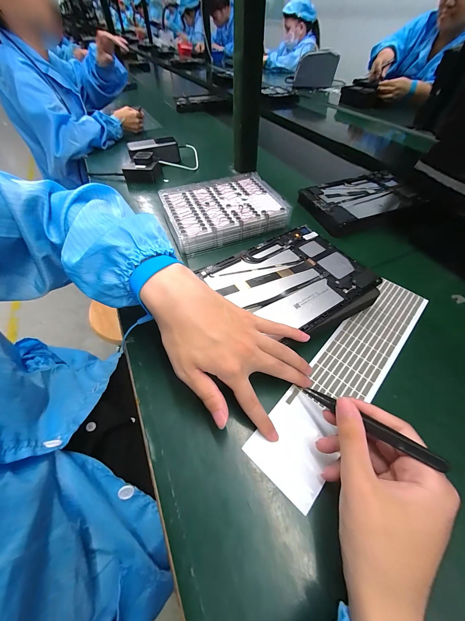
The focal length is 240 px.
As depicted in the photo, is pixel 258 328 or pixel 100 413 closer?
pixel 258 328

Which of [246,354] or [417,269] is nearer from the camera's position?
[246,354]

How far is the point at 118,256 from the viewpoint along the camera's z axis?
0.220 meters

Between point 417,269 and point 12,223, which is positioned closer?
point 12,223

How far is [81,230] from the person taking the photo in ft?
0.810

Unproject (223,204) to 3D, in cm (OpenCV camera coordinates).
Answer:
(-1.8, -20.4, 45.5)

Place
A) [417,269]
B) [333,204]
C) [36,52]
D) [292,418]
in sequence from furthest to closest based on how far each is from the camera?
[36,52] > [333,204] > [417,269] > [292,418]

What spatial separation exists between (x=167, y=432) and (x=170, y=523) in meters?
0.070

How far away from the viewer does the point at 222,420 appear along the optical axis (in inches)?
8.18

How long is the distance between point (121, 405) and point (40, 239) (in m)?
0.260

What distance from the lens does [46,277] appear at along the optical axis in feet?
0.979

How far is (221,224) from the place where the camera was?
413 mm

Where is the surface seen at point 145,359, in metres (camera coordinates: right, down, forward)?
(-0.107, 0.061, 0.292)

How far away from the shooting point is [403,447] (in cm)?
17.3

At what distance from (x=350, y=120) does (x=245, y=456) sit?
4.650ft

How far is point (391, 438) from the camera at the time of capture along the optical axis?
7.04 inches

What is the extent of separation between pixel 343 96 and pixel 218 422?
4.912 ft

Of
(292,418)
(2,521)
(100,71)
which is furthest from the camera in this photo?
(100,71)

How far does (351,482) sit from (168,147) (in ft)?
2.544

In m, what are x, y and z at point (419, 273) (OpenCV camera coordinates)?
(0.326, -0.065, 0.412)

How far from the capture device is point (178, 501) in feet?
0.676

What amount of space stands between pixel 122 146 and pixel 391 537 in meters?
1.053

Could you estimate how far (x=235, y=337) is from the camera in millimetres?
216
